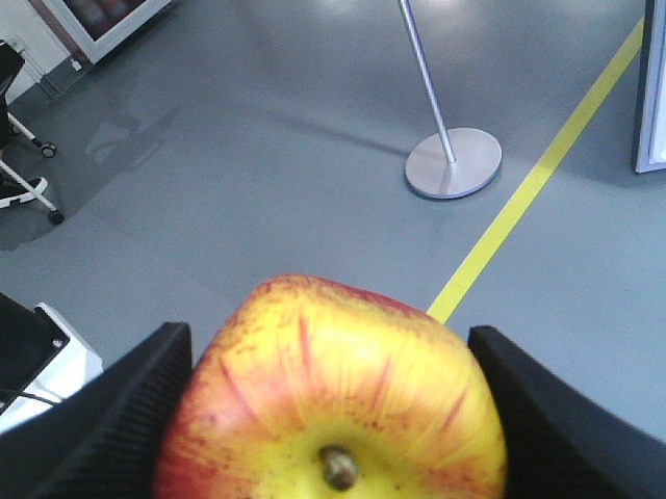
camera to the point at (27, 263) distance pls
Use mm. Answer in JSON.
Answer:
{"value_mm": 1955}
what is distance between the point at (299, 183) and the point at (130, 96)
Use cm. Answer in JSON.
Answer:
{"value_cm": 183.1}
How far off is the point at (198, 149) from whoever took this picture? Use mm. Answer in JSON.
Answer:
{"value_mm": 2443}
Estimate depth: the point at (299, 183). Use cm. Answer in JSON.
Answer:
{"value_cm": 196.3}
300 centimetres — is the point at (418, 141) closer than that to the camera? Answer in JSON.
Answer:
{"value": true}
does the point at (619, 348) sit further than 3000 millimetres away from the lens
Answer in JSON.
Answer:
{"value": false}
